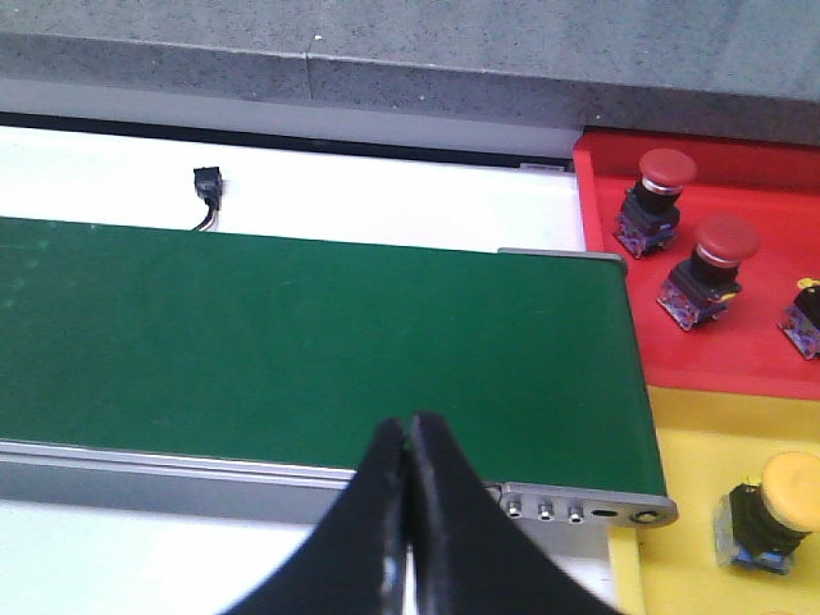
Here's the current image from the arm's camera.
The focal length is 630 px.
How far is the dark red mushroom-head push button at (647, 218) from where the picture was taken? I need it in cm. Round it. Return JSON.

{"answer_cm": 45}

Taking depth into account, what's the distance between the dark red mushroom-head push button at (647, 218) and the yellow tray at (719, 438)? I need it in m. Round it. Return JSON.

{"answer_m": 0.16}

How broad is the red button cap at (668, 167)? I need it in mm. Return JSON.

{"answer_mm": 37}

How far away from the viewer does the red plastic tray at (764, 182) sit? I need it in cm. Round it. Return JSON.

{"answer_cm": 53}

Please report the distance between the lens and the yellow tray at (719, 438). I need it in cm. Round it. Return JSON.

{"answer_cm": 38}

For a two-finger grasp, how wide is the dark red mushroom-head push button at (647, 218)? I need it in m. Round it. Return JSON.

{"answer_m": 0.04}

